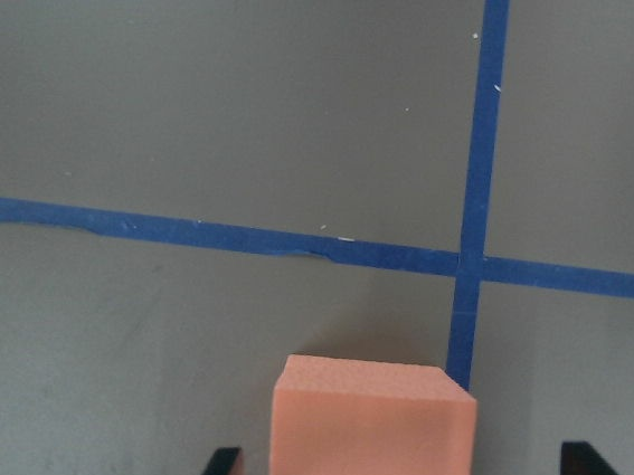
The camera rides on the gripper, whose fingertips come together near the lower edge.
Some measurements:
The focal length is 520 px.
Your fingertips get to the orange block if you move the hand 9 millimeters to the left, 13 millimeters up and 16 millimeters back.
